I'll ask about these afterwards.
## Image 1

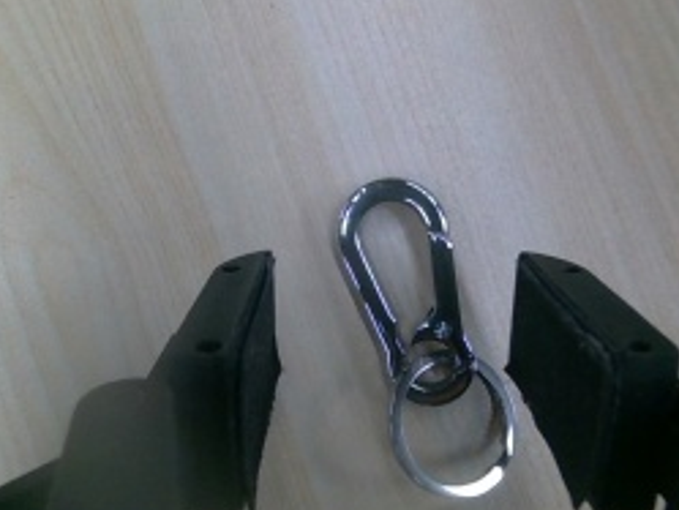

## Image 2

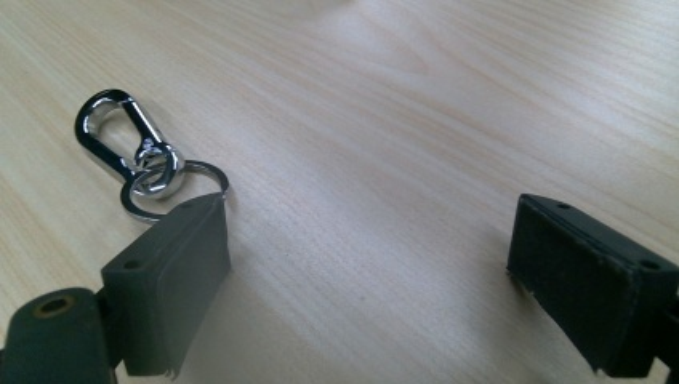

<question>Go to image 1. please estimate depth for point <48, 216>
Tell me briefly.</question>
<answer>0.128 m or so.</answer>
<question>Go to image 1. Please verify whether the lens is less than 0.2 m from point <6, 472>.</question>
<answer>Yes.</answer>
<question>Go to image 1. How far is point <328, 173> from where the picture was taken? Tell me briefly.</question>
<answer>Around 0.130 m.</answer>
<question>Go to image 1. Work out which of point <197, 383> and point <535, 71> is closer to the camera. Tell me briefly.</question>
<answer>It's point <197, 383>.</answer>
